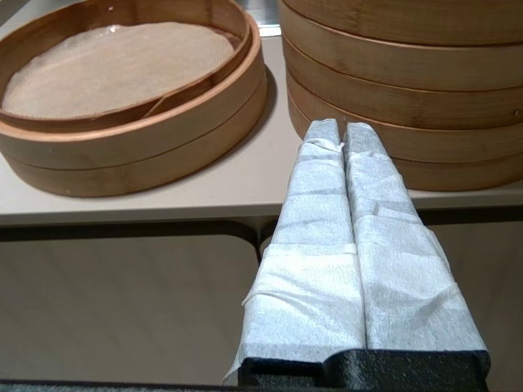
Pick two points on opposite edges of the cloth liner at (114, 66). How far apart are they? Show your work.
Actual span ≈ 22.9 cm
Edges: (2, 97), (225, 37)
Span in the image = sqrt((225 - 2)^2 + (97 - 37)^2) = 231 px
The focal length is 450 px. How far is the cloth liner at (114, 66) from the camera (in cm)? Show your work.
Depth = focal length * actual span / span in the image = 450 * 22.9 / 231 = 44.6 cm
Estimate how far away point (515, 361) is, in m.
0.553
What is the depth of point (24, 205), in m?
0.377
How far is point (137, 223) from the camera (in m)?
0.387
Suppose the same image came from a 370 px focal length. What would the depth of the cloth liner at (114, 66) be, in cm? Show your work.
Depth = focal length * actual span / span in the image = 370 * 22.9 / 231 = 36.7 cm
